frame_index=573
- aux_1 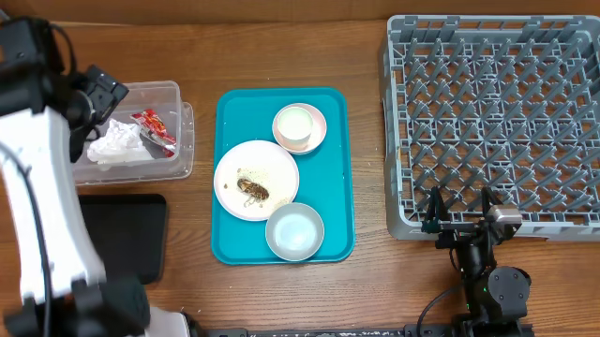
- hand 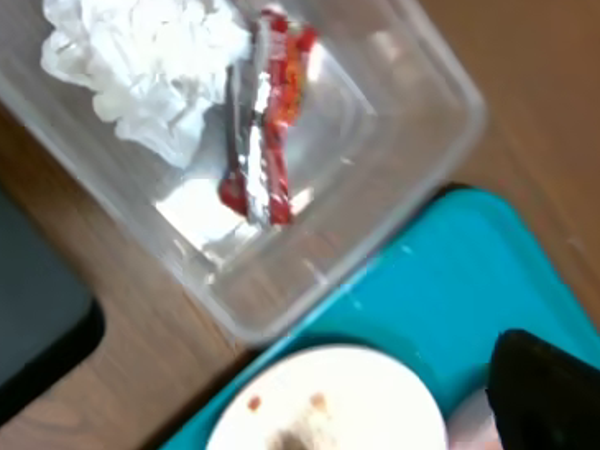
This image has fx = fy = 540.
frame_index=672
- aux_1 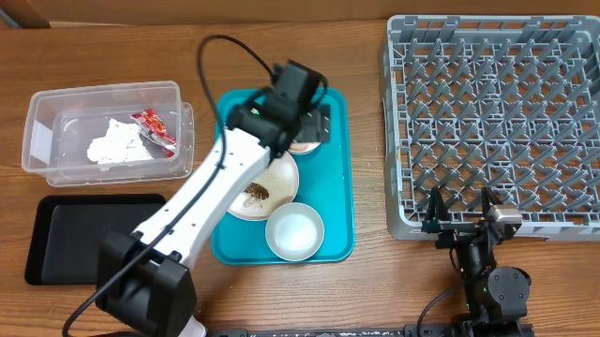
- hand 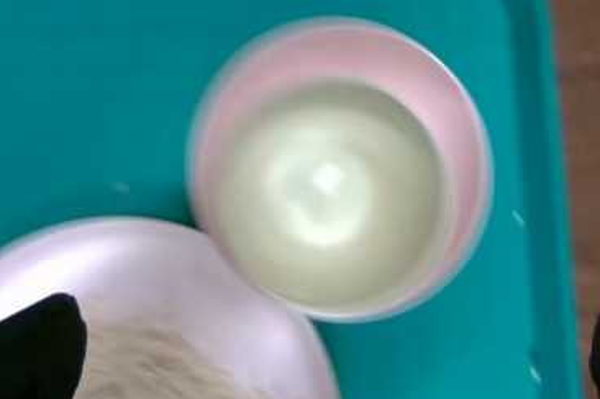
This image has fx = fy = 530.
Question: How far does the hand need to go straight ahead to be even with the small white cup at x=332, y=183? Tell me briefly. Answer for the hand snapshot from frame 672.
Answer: Looks like 14 centimetres.

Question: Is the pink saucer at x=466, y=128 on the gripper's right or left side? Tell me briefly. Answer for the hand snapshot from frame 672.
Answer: Right!

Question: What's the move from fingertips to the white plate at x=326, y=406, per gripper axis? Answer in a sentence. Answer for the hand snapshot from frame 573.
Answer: The white plate at x=326, y=406 is 6 centimetres right, 26 centimetres down and 20 centimetres forward.

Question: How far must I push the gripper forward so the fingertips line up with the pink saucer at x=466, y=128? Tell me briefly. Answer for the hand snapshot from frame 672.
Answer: About 13 centimetres.

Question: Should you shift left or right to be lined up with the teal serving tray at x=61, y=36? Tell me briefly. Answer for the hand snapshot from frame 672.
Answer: Should be left.

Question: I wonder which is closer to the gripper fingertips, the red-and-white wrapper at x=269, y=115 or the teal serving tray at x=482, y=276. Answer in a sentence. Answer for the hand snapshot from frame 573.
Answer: Pretty sure it's the red-and-white wrapper.

